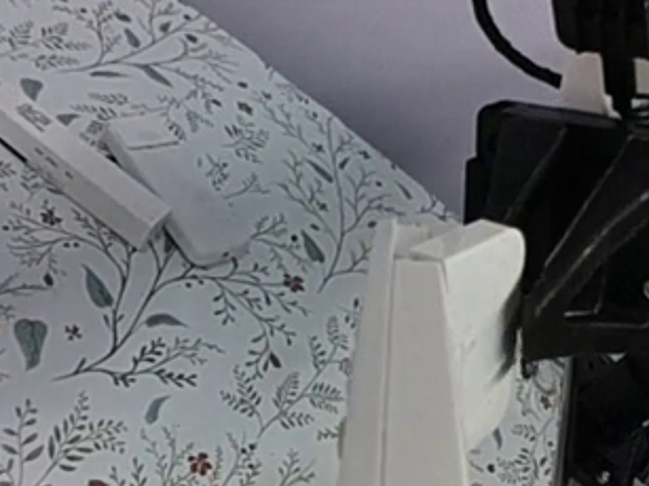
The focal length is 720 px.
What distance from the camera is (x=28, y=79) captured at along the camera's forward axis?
1.691 feet

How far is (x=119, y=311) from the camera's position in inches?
16.46

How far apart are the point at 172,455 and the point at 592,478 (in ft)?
1.167

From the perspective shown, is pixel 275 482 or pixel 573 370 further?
pixel 573 370

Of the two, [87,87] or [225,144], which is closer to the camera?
[87,87]

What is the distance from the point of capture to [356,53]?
764 millimetres

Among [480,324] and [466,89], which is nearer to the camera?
[480,324]

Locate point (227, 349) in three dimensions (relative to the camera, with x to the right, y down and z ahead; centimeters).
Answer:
(-6.1, 6.6, 44.6)

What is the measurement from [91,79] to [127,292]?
0.217 metres

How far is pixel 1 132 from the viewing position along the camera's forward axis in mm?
450

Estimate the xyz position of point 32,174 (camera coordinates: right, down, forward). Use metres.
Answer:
(-0.194, -0.047, 0.454)

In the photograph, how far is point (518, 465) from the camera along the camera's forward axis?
1.701 ft

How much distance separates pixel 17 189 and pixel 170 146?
5.38 inches

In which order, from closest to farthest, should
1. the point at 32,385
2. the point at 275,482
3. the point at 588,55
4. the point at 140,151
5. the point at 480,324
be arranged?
the point at 480,324
the point at 588,55
the point at 32,385
the point at 275,482
the point at 140,151

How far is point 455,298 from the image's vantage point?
142 millimetres

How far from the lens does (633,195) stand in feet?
0.592

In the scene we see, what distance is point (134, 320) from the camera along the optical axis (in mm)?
420

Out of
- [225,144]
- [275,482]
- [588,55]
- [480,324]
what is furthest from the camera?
[225,144]

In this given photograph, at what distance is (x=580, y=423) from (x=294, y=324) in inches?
11.12

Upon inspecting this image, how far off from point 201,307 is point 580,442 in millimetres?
342

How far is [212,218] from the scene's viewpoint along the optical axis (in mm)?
511

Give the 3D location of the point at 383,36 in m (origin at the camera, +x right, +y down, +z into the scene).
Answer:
(0.060, -0.220, 0.747)

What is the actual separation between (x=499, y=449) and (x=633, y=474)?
15.5 centimetres
